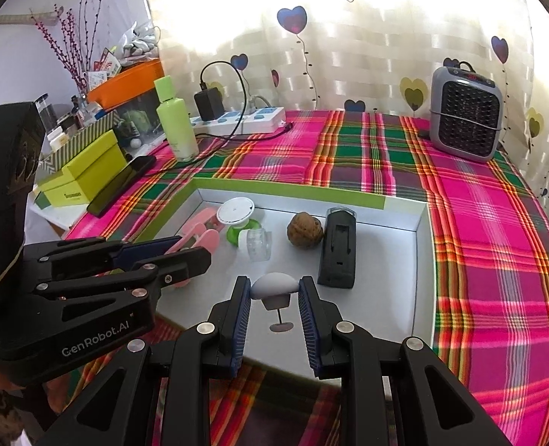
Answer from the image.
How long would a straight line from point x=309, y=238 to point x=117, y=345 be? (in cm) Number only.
14.6
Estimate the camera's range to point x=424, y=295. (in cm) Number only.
12.5
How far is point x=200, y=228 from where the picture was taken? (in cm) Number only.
16.2
